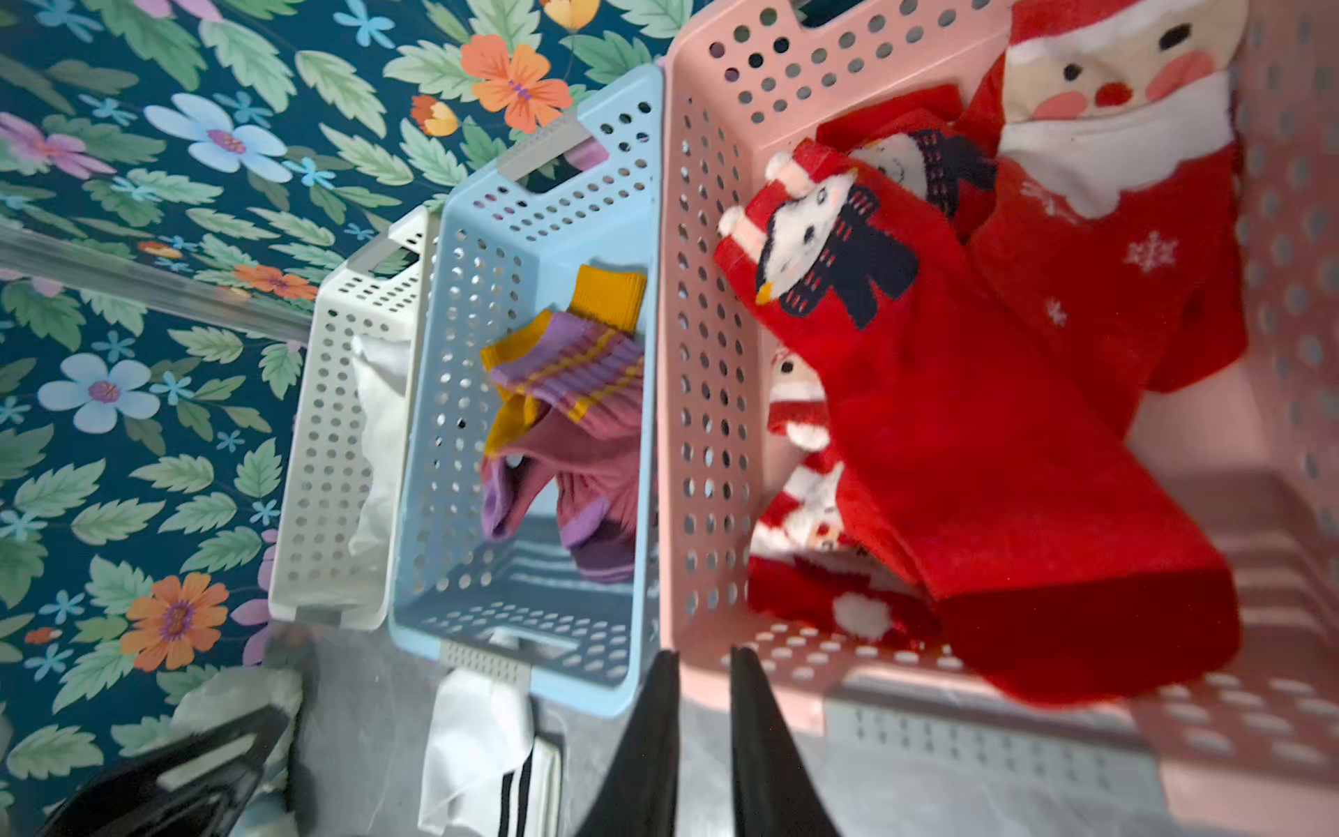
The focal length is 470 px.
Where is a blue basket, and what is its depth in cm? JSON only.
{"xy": [518, 239], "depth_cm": 39.0}
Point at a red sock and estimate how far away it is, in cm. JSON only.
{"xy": [1043, 533], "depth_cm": 15.4}
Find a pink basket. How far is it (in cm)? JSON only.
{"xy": [1220, 751], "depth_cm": 10.6}
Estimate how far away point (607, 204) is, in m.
0.348
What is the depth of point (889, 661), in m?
0.169
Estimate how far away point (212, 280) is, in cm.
60.4
